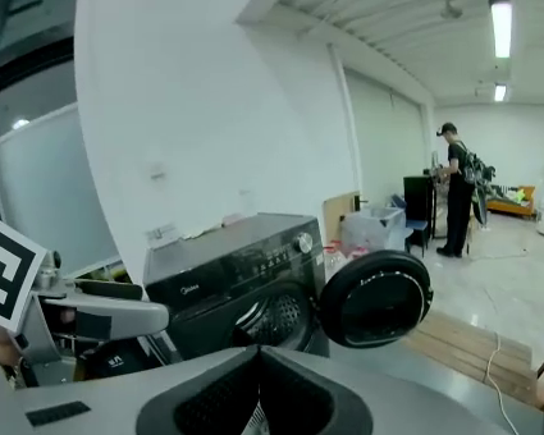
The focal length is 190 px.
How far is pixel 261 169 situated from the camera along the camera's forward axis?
4.828 ft

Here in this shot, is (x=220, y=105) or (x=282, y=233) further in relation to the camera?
(x=220, y=105)

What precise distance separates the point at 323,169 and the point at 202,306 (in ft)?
5.558

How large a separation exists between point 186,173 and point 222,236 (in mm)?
685

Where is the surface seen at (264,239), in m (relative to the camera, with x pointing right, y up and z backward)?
(-0.022, -0.064, -0.551)

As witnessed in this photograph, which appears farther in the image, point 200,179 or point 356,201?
point 356,201

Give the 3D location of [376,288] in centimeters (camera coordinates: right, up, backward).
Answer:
(37.8, -24.0, -60.9)

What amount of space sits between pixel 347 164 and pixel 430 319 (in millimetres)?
1667

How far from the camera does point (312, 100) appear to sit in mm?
1733

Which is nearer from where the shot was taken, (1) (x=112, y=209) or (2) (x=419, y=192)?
(1) (x=112, y=209)

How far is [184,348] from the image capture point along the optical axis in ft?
1.412

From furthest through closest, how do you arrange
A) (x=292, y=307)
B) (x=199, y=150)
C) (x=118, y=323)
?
1. (x=199, y=150)
2. (x=292, y=307)
3. (x=118, y=323)

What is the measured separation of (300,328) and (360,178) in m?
1.917

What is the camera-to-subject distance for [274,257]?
568mm

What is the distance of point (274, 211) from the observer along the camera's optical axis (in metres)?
1.560

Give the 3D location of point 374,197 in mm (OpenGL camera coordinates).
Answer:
(1426, 311, -2574)

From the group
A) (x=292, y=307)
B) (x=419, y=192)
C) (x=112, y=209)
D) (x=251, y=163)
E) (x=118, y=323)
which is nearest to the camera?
(x=118, y=323)

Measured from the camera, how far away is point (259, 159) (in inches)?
57.15

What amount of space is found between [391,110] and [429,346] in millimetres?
3510

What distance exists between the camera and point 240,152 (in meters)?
1.365

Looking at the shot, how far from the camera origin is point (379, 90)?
2.734 m

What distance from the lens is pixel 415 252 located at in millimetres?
2331

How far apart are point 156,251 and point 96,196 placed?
3.054 feet
